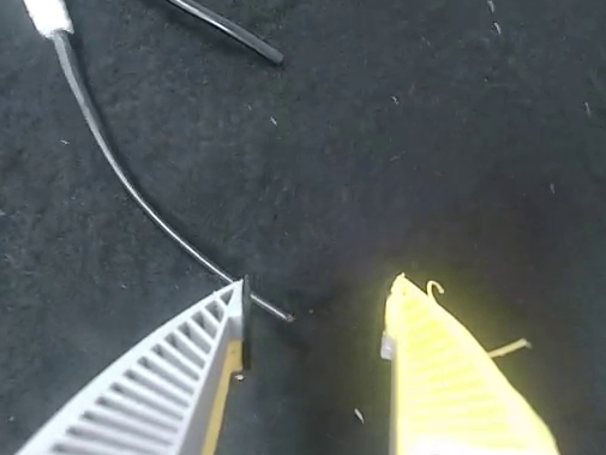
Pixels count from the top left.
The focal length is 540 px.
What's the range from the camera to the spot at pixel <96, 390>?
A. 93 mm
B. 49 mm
A
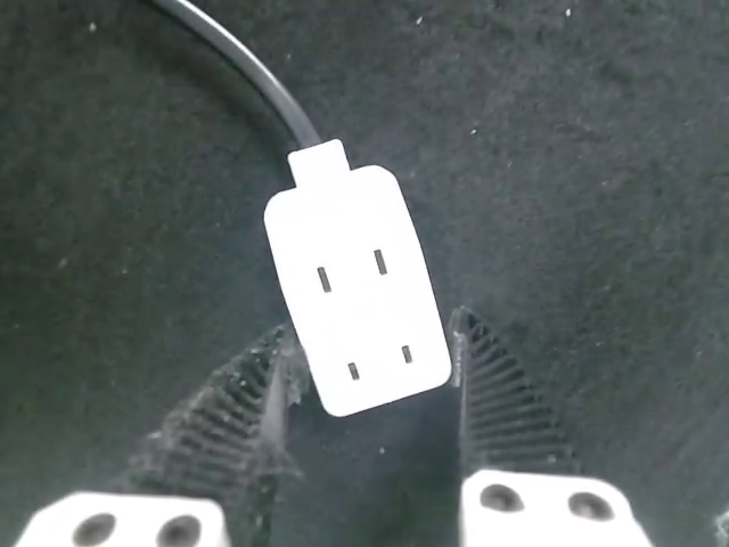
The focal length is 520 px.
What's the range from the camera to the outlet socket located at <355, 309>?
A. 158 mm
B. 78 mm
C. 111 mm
C
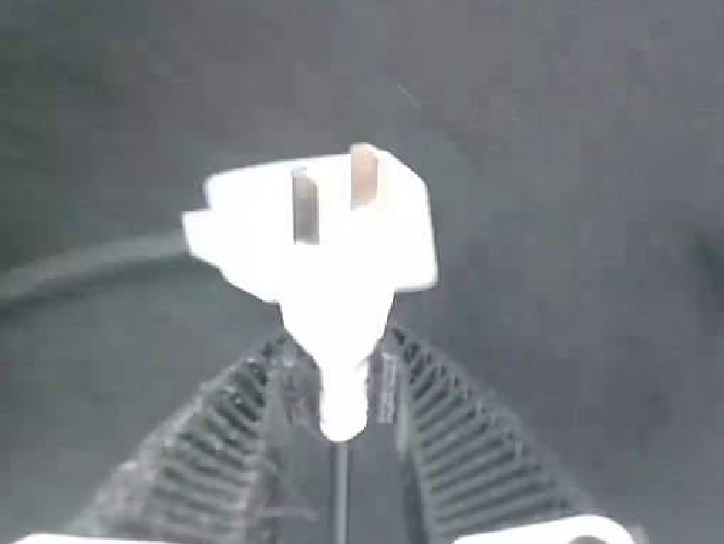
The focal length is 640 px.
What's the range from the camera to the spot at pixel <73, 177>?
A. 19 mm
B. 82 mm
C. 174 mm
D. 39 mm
C
